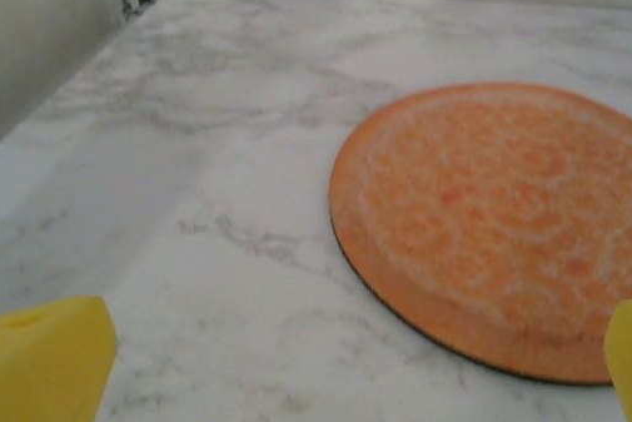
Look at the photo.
Question: Is the round orange-brown disc located at (537, 218) beyond where the jaws end up after a 0.07m advance along their pointing direction?
Answer: yep

Question: Relative to the hand, does the round orange-brown disc located at (537, 218) fall on the left or right? Reply in plain English.
Answer: The round orange-brown disc located at (537, 218) lies to the gripper's right.

